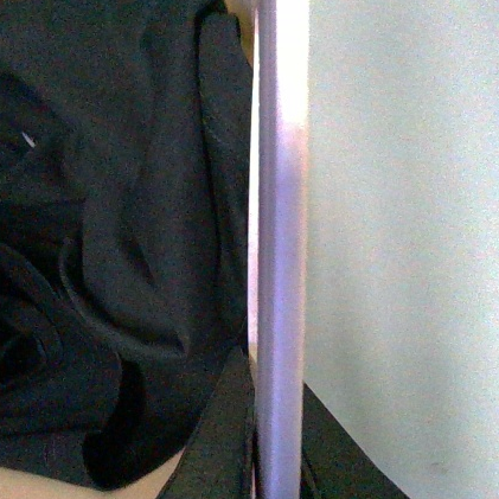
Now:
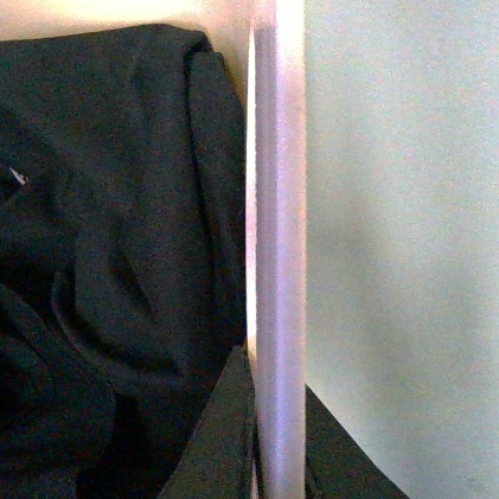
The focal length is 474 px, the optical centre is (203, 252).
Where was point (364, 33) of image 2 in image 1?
[346, 108]
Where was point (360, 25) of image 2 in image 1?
[344, 102]
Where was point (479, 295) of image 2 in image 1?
[438, 303]
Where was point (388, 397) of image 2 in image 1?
[367, 385]
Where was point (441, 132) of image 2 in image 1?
[405, 179]
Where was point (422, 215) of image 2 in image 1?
[392, 240]
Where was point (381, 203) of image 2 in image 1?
[359, 230]
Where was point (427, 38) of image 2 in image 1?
[393, 113]
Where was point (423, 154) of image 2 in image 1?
[392, 195]
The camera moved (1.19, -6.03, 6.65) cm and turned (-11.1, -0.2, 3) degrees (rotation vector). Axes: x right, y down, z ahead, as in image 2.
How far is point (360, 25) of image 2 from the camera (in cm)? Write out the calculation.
In image 1: (344, 102)
Lens distortion: small
Without the rotation = (344, 102) rotated by (11.1, 0.2, -3) degrees = (347, -15)
Disparity in y = -15 − 25 = -40 px
Pixels from centre = -15 − 252 = -267 px
Depth = (focal length × move down − pixels from centre × move ahead) ÷ disparity = (474 × (-6.03) − (-267) × 6.65) ÷ (-40) = (-2858.22 − (-1775.55)) ÷ (-40) = -1082.67 ÷ (-40) = 27.1 cm
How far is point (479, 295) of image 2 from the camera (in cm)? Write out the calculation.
In image 1: (438, 303)
Lens distortion: small
Without the rotation = (438, 303) rotated by (11.1, 0.2, -3) degrees = (440, 198)
Disparity in y = 198 − 295 = -97 px
Pixels from centre = 198 − 252 = -54 px
Depth = (focal length × move down − pixels from centre × move ahead) ÷ disparity = (474 × (-6.03) − (-54) × 6.65) ÷ (-97) = (-2858.22 − (-359.1)) ÷ (-97) = -2499.12 ÷ (-97) = 25.8 cm
